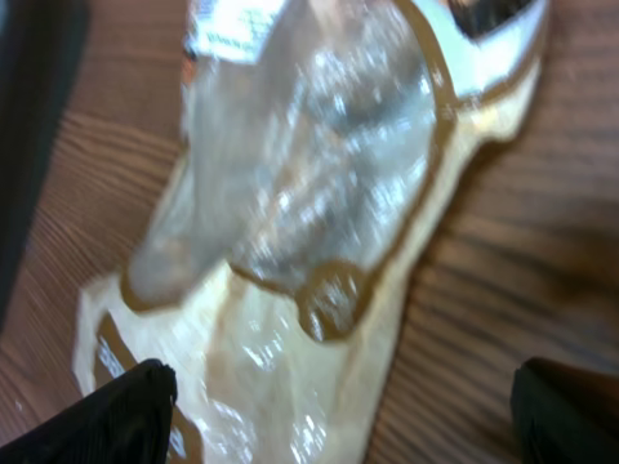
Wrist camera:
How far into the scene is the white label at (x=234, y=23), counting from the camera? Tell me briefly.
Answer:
The white label at (x=234, y=23) sits about 13.6 cm away.
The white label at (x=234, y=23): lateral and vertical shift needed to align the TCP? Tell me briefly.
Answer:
3.9 cm to the left and 7.6 cm up.
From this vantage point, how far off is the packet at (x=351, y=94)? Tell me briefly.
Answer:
About 11.4 cm from the camera.
